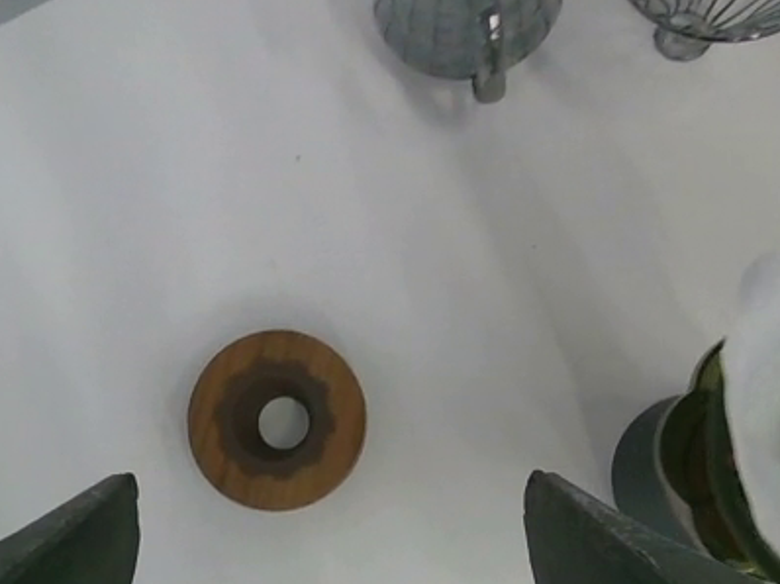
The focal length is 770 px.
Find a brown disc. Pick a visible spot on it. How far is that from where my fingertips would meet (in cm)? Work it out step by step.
Where the fingertips would meet: at (330, 489), depth ≈ 14.9 cm
Brown disc: at (257, 371), depth ≈ 42.4 cm
Ahead = object depth − fingertip depth = 42.4 − 14.9 = 27.5 cm
Right of the fingertips ≈ -4.4 cm
Down from the fingertips ≈ -3.2 cm
Total distance = √(ahead² + right² + down²) = √(27.5² + (-4.4)² + (-3.2)²) = 28.0 cm
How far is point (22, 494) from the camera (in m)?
0.46
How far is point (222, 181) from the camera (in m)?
0.47
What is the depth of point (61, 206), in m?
0.48
